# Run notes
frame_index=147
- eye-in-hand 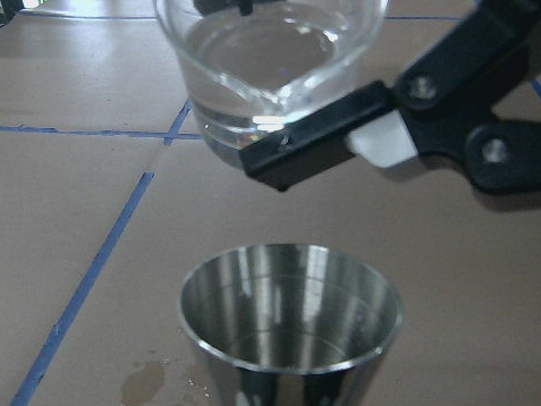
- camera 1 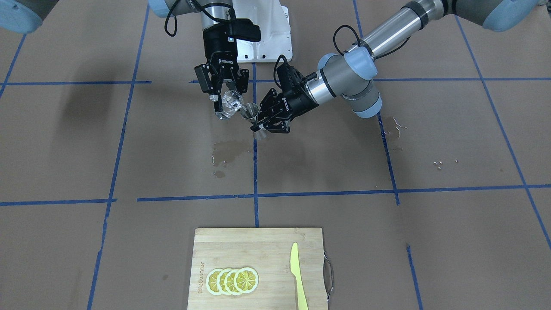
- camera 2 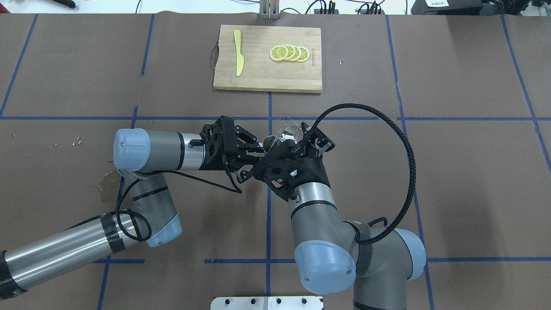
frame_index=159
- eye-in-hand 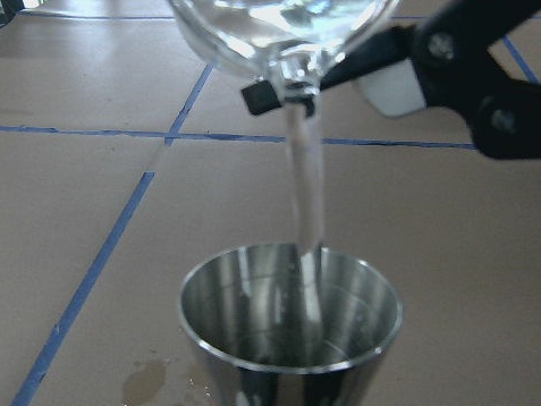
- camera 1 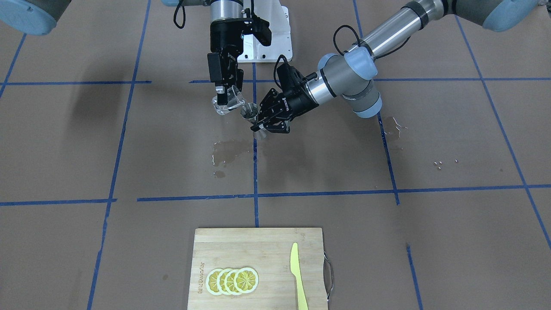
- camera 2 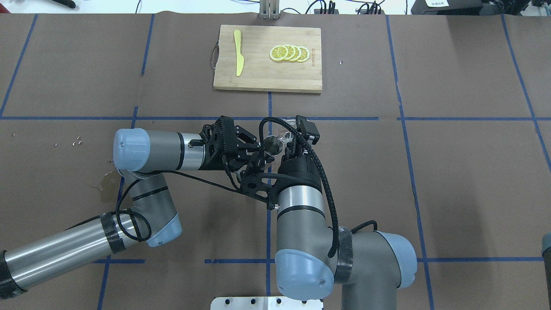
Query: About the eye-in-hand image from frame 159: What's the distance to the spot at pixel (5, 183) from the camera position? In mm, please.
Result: Depth: 485 millimetres.
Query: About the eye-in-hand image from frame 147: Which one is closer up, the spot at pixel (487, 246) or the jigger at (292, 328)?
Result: The jigger at (292, 328) is closer to the camera.
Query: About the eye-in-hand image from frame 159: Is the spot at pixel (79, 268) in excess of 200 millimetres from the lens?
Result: Yep
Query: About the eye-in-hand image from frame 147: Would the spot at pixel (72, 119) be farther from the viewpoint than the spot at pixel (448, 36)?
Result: Yep
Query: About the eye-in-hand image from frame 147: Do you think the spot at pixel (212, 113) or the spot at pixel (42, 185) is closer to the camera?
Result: It looks like the spot at pixel (212, 113) is nearer.
